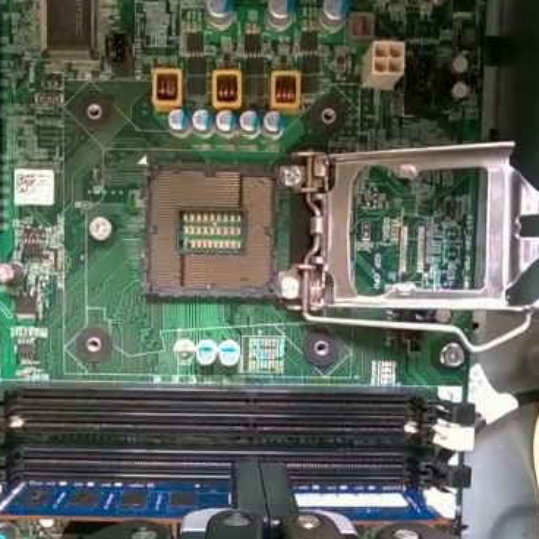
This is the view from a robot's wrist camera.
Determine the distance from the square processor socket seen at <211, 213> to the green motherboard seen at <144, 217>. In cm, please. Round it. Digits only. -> 2
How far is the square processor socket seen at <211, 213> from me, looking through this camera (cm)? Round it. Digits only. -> 19
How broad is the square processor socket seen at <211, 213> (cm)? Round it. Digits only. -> 4
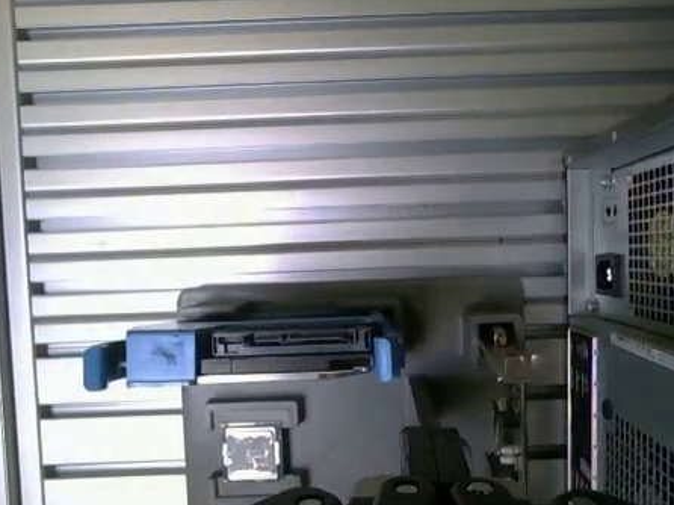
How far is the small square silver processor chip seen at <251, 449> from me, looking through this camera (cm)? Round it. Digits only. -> 36
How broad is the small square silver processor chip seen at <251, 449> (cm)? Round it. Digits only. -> 3
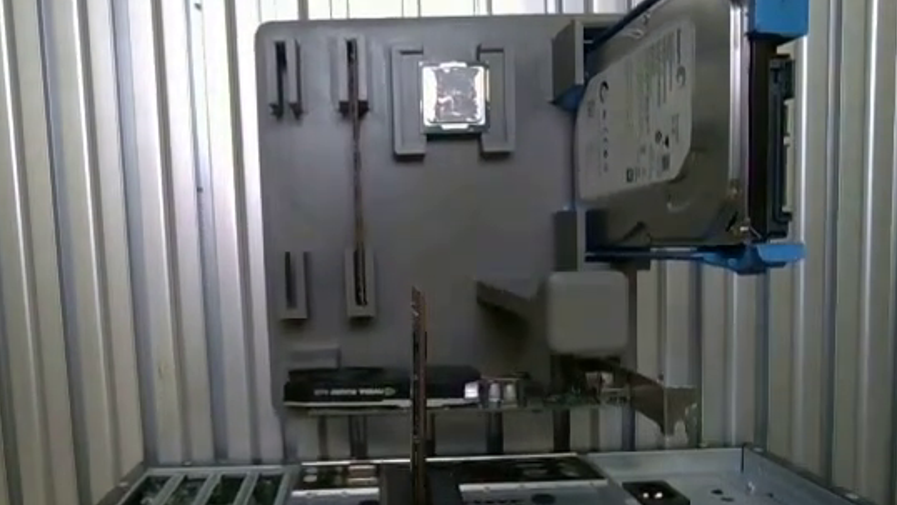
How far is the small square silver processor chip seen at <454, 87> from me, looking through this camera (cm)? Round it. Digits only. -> 34
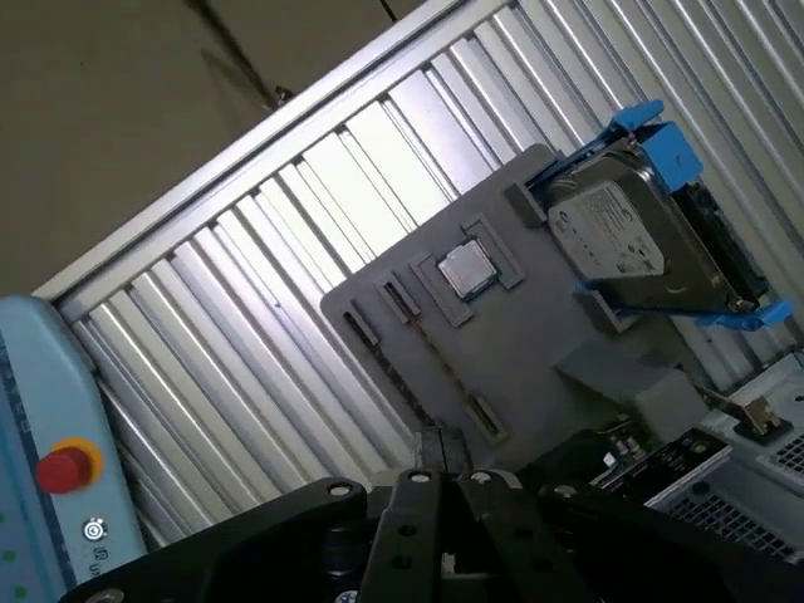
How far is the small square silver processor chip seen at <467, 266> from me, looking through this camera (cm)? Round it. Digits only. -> 36
